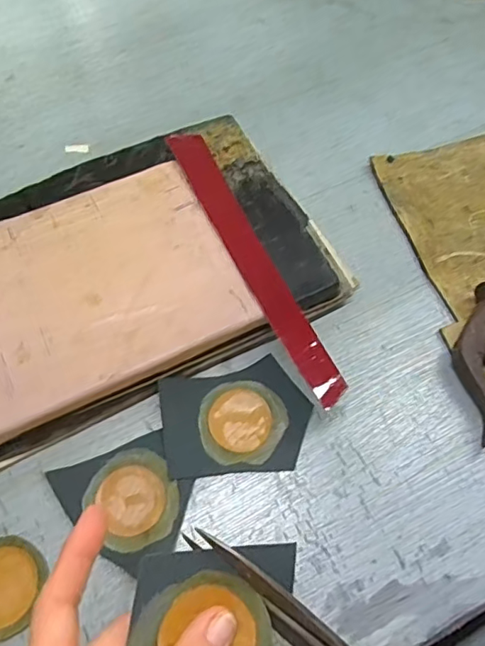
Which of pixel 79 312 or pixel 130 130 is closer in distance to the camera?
pixel 79 312

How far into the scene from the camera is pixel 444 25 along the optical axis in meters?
0.613

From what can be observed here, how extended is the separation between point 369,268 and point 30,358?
0.275 metres

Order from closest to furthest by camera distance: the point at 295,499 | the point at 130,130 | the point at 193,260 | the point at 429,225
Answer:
the point at 295,499 → the point at 193,260 → the point at 429,225 → the point at 130,130

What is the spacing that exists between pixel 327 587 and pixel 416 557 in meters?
0.062

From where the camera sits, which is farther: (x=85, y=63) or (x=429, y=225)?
(x=85, y=63)

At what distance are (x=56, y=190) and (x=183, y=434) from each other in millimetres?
228

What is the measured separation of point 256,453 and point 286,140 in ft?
0.999

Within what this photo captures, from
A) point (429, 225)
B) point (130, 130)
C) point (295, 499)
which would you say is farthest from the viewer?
point (130, 130)

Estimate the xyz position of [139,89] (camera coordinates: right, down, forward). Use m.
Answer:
(-0.109, -0.246, 0.561)

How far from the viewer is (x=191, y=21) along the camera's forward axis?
0.624m

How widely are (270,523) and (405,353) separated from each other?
16.5 centimetres

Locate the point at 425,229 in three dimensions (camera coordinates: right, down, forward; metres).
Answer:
(0.159, -0.081, 0.469)

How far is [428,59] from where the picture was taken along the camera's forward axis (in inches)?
23.22

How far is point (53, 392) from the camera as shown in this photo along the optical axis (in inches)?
14.44

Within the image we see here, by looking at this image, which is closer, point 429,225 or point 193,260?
point 193,260

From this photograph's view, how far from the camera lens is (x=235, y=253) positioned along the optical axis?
16.28 inches

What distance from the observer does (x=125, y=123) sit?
0.539 meters

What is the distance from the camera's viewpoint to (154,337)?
38.4cm

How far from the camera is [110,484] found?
0.376 metres

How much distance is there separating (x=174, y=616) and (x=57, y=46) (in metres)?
0.579

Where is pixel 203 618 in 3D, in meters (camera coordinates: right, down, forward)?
(-0.018, 0.137, 0.253)

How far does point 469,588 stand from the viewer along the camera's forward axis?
0.350 metres
